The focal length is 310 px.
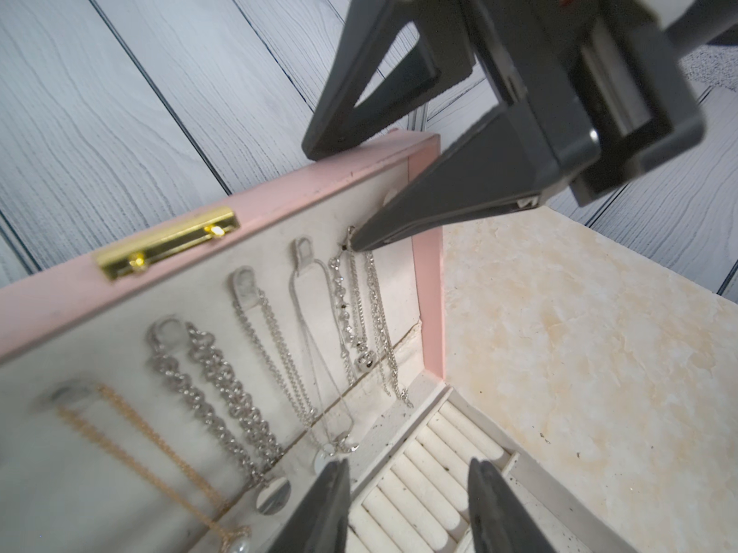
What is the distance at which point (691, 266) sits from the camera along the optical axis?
18.91 inches

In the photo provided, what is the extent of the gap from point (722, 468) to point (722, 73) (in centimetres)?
48.1

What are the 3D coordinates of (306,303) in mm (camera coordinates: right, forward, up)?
(-25, 132, -11)

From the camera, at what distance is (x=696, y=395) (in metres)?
0.313

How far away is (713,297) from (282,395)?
612 millimetres

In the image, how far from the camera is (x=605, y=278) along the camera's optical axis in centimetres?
42.4

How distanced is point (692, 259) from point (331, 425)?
0.655 meters

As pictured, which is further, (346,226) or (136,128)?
(136,128)

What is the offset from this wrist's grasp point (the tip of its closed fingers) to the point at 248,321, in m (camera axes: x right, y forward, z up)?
(-0.052, 0.022, 0.039)

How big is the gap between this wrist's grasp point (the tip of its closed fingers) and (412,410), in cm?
14.2

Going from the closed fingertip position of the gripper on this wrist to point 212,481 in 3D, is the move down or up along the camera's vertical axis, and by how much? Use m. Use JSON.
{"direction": "down", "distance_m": 0.022}

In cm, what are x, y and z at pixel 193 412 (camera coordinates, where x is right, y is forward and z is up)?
(-6.0, 11.0, -4.4)

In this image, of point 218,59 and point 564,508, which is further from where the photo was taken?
point 218,59

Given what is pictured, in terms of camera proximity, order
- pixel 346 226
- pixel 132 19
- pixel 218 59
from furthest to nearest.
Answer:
pixel 218 59, pixel 132 19, pixel 346 226

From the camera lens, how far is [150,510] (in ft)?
0.364

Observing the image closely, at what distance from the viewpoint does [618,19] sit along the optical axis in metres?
0.058

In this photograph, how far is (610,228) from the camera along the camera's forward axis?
1.794 ft

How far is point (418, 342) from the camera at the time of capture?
0.221 meters

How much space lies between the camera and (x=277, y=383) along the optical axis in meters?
0.136

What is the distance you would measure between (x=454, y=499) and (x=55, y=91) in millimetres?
473

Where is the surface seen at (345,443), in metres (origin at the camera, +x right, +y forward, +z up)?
(-0.014, 0.195, -0.100)

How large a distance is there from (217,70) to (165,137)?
3.91 inches

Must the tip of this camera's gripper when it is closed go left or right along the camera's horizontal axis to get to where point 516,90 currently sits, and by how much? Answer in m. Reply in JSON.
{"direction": "right", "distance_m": 0.024}

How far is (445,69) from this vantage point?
0.119 m

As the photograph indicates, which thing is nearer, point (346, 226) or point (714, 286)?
point (346, 226)

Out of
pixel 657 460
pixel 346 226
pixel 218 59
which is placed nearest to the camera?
pixel 346 226

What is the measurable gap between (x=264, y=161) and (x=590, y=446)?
1.646 ft
